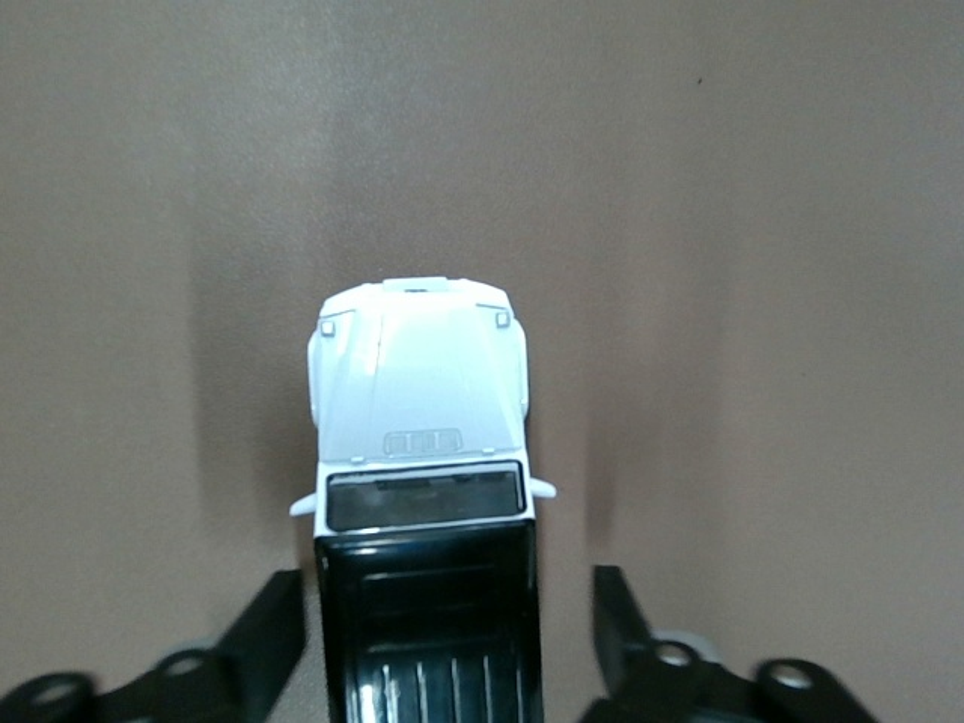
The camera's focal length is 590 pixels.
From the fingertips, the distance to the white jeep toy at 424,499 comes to 58 millimetres.
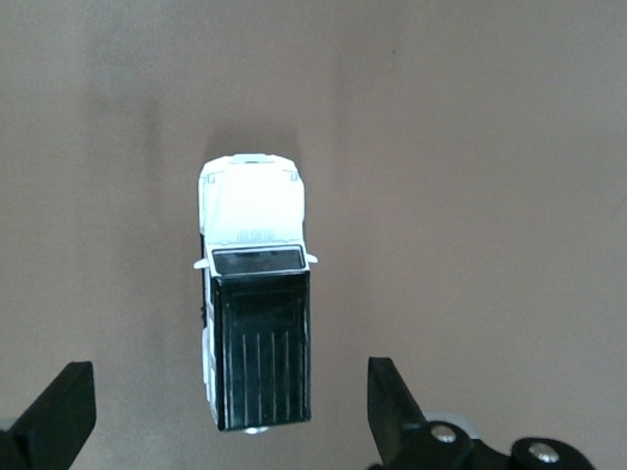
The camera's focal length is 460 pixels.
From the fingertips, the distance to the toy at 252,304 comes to 37 millimetres.
